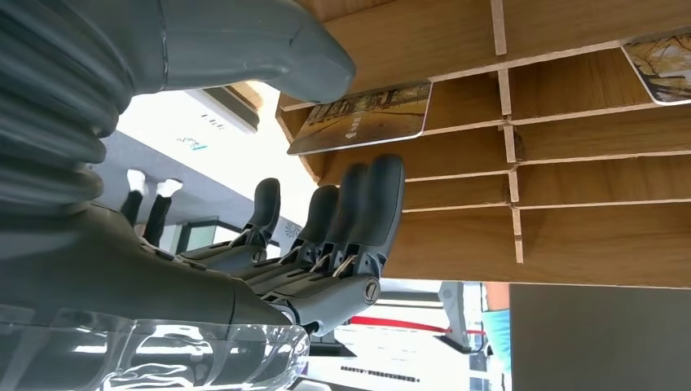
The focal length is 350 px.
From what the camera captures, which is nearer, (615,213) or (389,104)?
(389,104)

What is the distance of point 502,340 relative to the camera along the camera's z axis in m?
0.816

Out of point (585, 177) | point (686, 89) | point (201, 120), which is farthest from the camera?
point (201, 120)

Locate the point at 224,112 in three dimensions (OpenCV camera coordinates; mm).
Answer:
(-94, -69, 275)

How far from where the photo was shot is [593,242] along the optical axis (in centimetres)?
19.4

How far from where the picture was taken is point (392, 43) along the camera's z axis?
0.156 meters

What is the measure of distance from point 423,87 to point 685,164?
122mm

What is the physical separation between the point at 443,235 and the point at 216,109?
19.4 centimetres

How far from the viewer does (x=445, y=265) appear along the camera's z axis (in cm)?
22.3

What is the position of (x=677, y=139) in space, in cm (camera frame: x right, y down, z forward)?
(12.7, -2.3, 13.3)

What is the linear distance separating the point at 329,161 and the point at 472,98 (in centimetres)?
8.3

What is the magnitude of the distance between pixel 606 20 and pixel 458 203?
94mm

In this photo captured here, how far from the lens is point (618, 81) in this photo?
0.130m

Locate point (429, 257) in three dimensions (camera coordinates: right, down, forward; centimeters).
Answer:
(5.6, 3.7, 23.0)

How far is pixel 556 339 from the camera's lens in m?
0.245

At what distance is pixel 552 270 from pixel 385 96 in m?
0.141

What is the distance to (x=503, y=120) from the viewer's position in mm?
141

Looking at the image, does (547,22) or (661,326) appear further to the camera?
(661,326)

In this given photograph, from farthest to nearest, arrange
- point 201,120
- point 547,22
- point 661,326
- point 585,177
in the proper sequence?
point 201,120 > point 661,326 > point 585,177 > point 547,22

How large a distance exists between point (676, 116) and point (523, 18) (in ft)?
0.241

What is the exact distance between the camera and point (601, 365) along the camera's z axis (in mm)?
228

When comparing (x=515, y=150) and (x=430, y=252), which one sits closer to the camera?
(x=515, y=150)

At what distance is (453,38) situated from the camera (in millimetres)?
141
